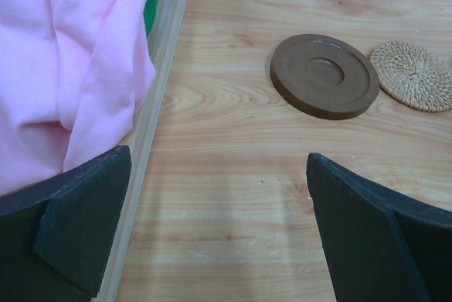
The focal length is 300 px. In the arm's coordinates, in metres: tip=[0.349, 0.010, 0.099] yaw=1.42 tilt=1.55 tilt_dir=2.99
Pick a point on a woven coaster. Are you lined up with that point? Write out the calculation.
Woven coaster: pixel (421, 81)
Spot straight below the gripper: (209, 220)
Error right in the picture ~ 0.215 m
Error up in the picture ~ 0.154 m
Picture right, in the arm's axes = (cos(yaw), sin(yaw)) = (cos(1.42), sin(1.42)) = (0.150, 0.989)
Picture up, in the arm's axes = (-sin(yaw), cos(yaw)) = (-0.989, 0.150)
Move = error right * picture right + error up * picture up = 0.215 * (0.150, 0.989) + 0.154 * (-0.989, 0.150) = (-0.120, 0.236) m
New position = tip + move = (0.349, 0.010) + (-0.120, 0.236) = (0.229, 0.246) m
Distance to move = sqrt((-0.120)**2 + 0.236**2) = 0.265 m
Lined up (within 0.02 m)? 0.265 >= 0.02, so no
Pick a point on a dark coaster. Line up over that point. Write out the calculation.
Dark coaster: pixel (324, 77)
Spot straight below the gripper: (209, 220)
Error right in the picture ~ 0.108 m
Error up in the picture ~ 0.147 m
Picture right, in the arm's axes = (cos(yaw), sin(yaw)) = (cos(1.42), sin(1.42)) = (0.150, 0.989)
Picture up, in the arm's axes = (-sin(yaw), cos(yaw)) = (-0.989, 0.150)
Move = error right * picture right + error up * picture up = 0.108 * (0.150, 0.989) + 0.147 * (-0.989, 0.150) = (-0.129, 0.129) m
New position = tip + move = (0.349, 0.010) + (-0.129, 0.129) = (0.220, 0.139) m
Distance to move = sqrt((-0.129)**2 + 0.129**2) = 0.182 m
Lined up already (within 0.02 m)? 0.182 >= 0.02, so no
